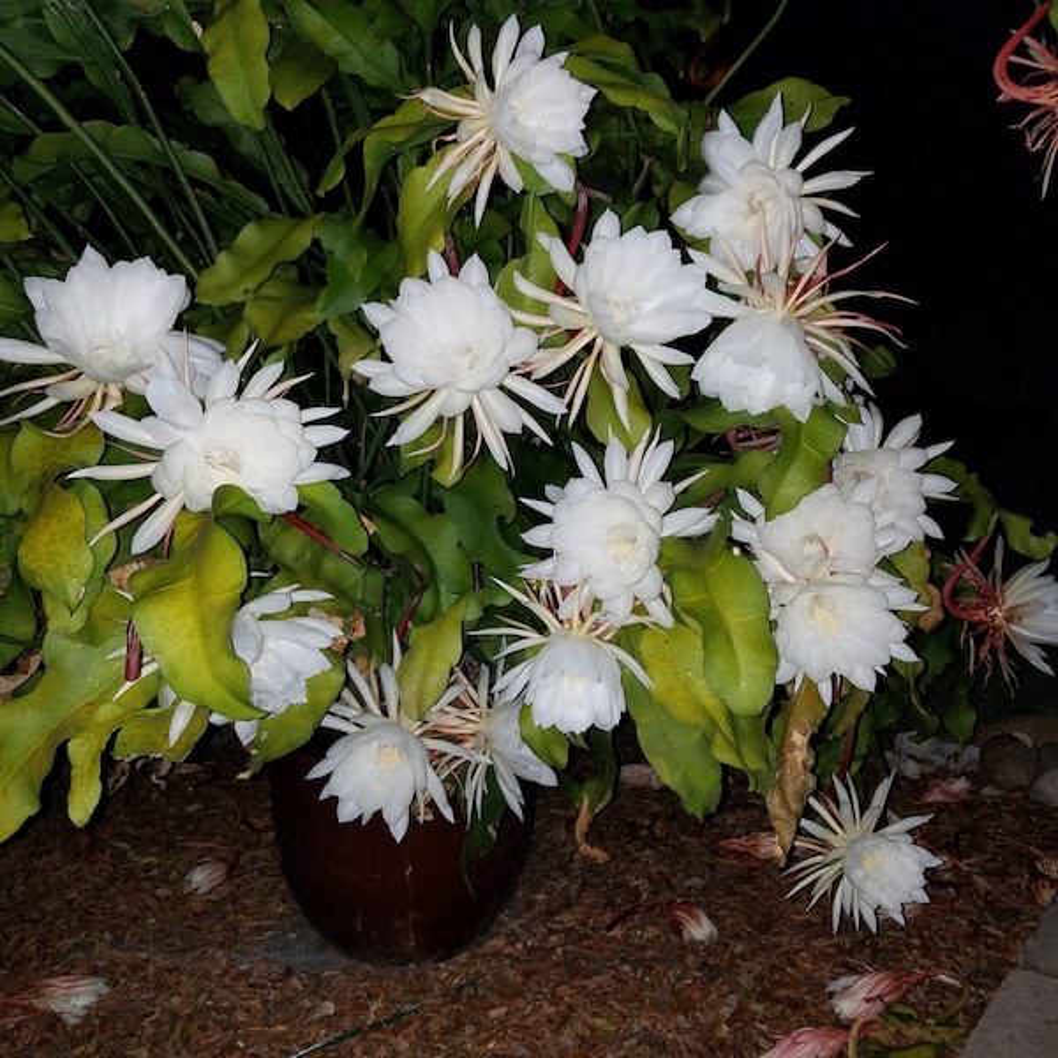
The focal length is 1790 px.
Prompt: Jaw opening for the broad green leaf seen at (196, 616)?
[A] 0.4 feet [B] 0.3 feet
Response: B

Prompt: From the camera, how far is the broad green leaf seen at (196, 616)?
[A] 8.8 feet [B] 4.6 feet
Response: B

Prompt: What depth does the camera see the red stem seen at (954, 581) at?
[A] 3.0 feet [B] 4.3 feet [C] 6.2 feet
Response: C

Prompt: Please estimate how far the white flower seen at (219, 445) lies from the red stem seen at (954, 581).
[A] 1.5 feet [B] 2.7 feet
Response: B

